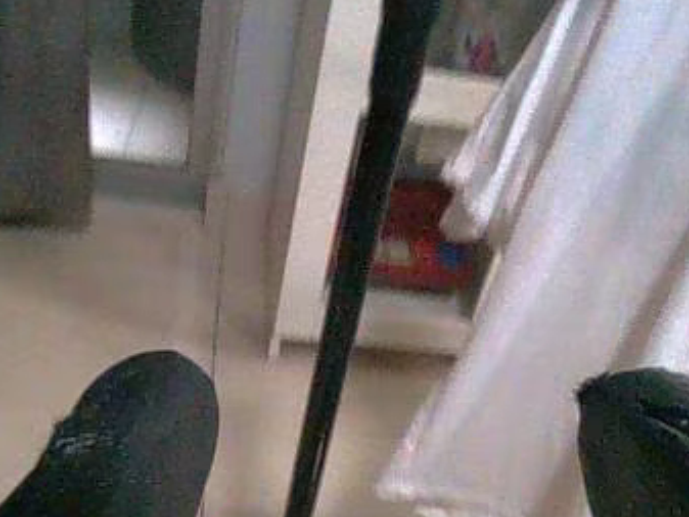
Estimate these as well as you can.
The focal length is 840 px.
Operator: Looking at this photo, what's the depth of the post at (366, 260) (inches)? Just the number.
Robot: 19.3
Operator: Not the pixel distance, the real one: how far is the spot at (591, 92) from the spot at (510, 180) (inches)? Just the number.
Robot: 3.1
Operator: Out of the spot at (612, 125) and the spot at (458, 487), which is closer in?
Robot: spot at (612, 125)
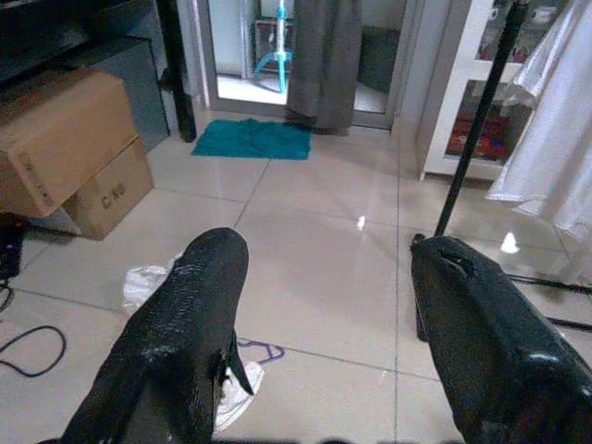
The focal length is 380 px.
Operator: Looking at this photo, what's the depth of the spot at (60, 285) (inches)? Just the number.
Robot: 39.5
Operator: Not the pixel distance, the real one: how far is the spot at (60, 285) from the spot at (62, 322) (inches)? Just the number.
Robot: 4.9
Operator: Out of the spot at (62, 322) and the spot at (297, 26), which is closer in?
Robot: spot at (62, 322)
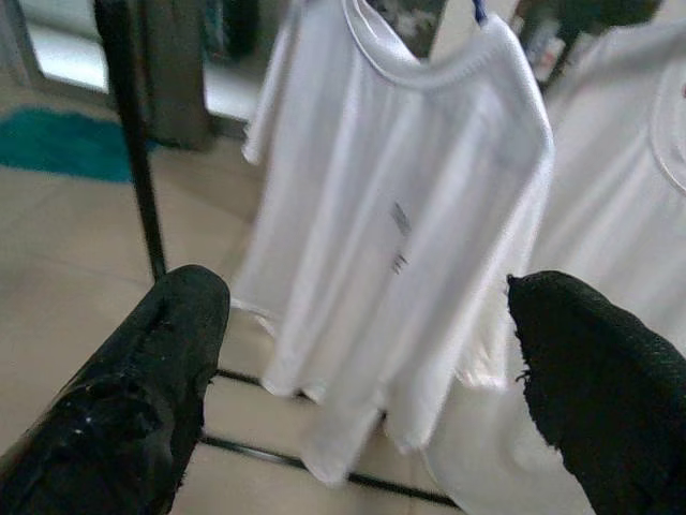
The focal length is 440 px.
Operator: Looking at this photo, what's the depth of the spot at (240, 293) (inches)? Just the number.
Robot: 26.4
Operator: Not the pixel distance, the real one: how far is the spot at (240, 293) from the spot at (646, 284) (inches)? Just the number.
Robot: 20.5
